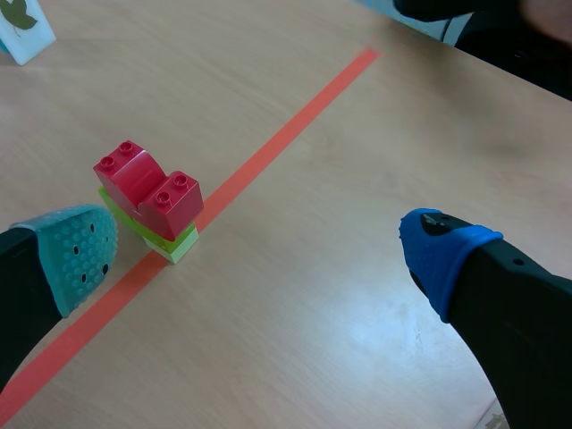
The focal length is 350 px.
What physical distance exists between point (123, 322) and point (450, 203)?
32.5cm

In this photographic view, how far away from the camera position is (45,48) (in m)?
0.42

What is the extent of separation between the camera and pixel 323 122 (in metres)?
0.41

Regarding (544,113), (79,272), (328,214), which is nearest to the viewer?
(79,272)

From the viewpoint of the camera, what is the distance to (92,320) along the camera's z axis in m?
0.27

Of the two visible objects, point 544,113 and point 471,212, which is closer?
point 471,212

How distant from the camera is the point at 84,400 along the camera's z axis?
0.24 metres

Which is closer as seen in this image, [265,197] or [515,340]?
[515,340]

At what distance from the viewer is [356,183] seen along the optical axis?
0.36 meters

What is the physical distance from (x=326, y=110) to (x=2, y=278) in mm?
384

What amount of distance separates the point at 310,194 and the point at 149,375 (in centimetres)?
20.9

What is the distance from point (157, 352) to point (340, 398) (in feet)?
0.46

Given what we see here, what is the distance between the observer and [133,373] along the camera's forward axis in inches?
9.94

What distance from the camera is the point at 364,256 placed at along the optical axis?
0.32m

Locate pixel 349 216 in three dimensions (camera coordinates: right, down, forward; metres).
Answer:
(0.057, 0.004, 0.342)

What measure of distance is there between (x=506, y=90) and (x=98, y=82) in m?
0.52

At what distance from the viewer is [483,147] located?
41.0 centimetres

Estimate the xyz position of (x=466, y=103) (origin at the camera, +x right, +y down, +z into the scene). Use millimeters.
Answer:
(226, -142, 448)

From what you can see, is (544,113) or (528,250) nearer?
(528,250)

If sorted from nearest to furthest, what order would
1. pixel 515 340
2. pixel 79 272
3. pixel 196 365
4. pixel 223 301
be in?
pixel 515 340 → pixel 79 272 → pixel 196 365 → pixel 223 301

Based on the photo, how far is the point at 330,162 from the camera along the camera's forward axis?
37.5 centimetres

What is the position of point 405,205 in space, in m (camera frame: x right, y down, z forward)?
(0.116, -0.008, 0.356)

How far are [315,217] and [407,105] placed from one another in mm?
210
